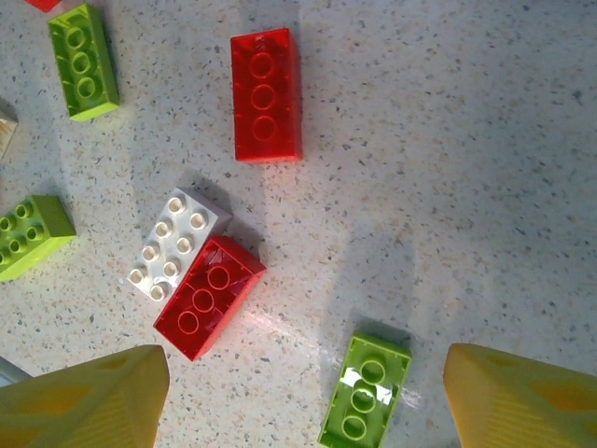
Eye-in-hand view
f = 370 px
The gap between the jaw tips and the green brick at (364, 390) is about 10.9 centimeters.
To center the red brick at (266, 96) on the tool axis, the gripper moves 1.9 centimeters left and 5.0 centimeters up.
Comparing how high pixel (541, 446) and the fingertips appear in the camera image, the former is lower.
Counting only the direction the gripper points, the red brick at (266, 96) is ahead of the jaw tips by 12.8 centimeters.
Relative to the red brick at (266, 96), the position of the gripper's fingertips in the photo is lower.
